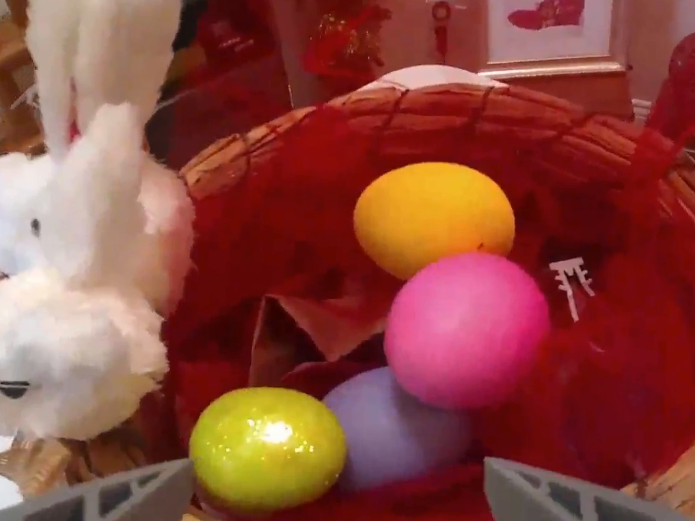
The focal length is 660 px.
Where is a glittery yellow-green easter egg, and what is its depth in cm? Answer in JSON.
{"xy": [268, 448], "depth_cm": 17.3}
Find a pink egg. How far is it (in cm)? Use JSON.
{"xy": [463, 326], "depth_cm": 15.4}
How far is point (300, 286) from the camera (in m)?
0.24
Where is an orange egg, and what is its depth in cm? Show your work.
Pixel: (431, 217)
Endpoints: (355, 235), (506, 197)
Size in the image = √((506 - 355)² + (235 - 197)²) = 156 px
Physical size ≈ 4.8 cm
Depth = focal length × physical size / size in the image = 660 × 4.8 / 156 = 20.3 cm
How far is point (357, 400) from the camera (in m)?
0.19
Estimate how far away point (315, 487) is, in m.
0.18
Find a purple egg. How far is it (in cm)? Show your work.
Pixel: (395, 431)
Endpoints: (385, 367), (410, 478)
Size in the image = √((410 - 385)² + (478 - 367)²) = 114 px
Physical size ≈ 3.2 cm
Depth = focal length × physical size / size in the image = 660 × 3.2 / 114 = 18.5 cm
